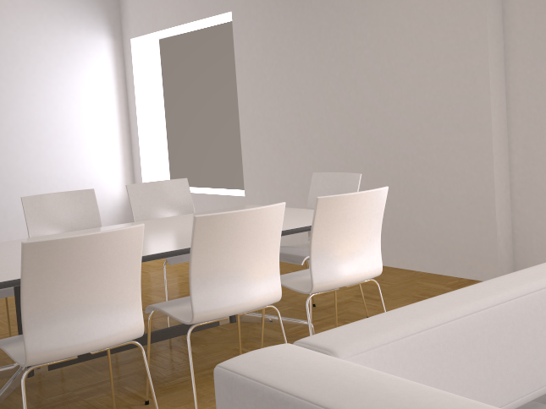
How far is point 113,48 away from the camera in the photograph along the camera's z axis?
9.72m

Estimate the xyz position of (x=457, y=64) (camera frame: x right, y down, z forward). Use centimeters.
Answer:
(137, -104, 549)

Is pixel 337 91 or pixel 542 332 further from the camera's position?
pixel 337 91

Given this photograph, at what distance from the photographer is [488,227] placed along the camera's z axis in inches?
215

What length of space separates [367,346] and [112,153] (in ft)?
28.4

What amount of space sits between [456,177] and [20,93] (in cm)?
568

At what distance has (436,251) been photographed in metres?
5.89

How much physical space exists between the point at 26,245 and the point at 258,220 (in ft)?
3.27

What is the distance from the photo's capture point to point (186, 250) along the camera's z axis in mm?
3590

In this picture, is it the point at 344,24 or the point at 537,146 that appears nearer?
the point at 537,146

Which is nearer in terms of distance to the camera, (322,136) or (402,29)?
(402,29)

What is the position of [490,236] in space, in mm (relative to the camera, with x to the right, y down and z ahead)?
(1598, 234, 5441)

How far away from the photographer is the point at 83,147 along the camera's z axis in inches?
376

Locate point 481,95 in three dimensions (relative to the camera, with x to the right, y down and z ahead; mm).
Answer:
(1511, -795, 5347)

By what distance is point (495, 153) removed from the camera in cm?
534

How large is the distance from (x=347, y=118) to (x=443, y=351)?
507 cm

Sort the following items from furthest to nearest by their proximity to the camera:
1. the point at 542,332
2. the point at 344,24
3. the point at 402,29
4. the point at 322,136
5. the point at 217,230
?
the point at 322,136
the point at 344,24
the point at 402,29
the point at 217,230
the point at 542,332

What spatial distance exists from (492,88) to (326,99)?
1.81 m

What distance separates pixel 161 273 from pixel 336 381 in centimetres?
567

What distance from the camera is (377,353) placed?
4.85ft

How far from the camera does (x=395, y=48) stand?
235 inches

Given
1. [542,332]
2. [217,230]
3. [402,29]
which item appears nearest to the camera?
[542,332]

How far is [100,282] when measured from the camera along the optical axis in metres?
2.93
